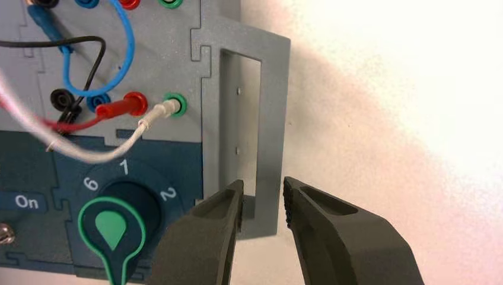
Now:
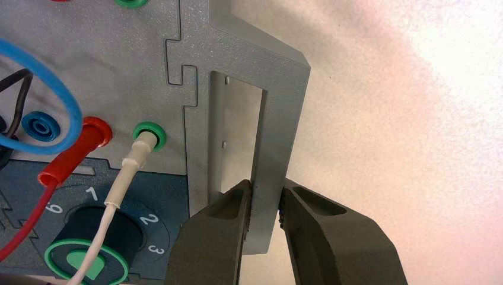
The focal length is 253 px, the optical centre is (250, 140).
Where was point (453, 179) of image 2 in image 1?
[479, 224]
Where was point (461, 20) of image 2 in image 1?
[442, 77]
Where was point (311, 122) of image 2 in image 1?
[330, 163]
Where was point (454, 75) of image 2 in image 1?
[449, 120]
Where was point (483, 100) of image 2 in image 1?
[482, 141]
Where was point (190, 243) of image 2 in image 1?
on the gripper
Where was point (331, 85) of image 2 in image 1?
[345, 130]
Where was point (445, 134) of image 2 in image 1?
[456, 174]
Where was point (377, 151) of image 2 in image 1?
[395, 191]
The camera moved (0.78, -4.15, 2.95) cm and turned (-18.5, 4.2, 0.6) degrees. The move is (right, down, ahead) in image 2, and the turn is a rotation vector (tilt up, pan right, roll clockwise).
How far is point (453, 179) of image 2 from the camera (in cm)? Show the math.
Match in image 1: (479, 224)
Lens distortion: small
Corrected for the turn = (479, 224) rotated by (18.5, -4.2, -0.6) degrees = (438, 135)
Parallax in y = 135 - 179 = -44 px
Pixels from centre = 135 - 140 = -5 px
Depth = (focal length × move down - pixels from centre × move ahead) / parallax = (253 × (-4.15) - (-5) × 2.95) / (-44) = (-1049.95 - (-14.75)) / (-44) = -1035.2 / (-44) = 23.5 cm
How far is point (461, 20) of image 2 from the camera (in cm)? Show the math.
Match in image 1: (442, 77)
Lens distortion: small
Corrected for the turn = (442, 77) rotated by (18.5, -4.2, -0.6) degrees = (438, -17)
Parallax in y = -17 - 20 = -37 px
Pixels from centre = -17 - 140 = -157 px
Depth = (focal length × move down - pixels from centre × move ahead) / parallax = (253 × (-4.15) - (-157) × 2.95) / (-37) = (-1049.95 - (-463.15)) / (-37) = -586.8 / (-37) = 15.9 cm
